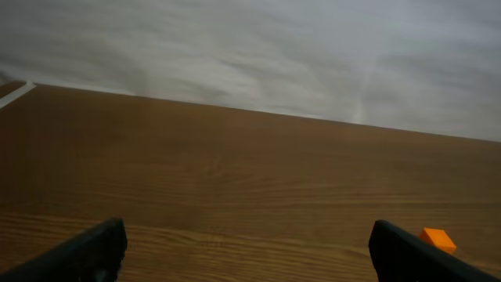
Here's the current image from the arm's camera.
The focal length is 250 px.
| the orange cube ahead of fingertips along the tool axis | 16.6 centimetres |
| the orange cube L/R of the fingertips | right |
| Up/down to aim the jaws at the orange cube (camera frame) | down |
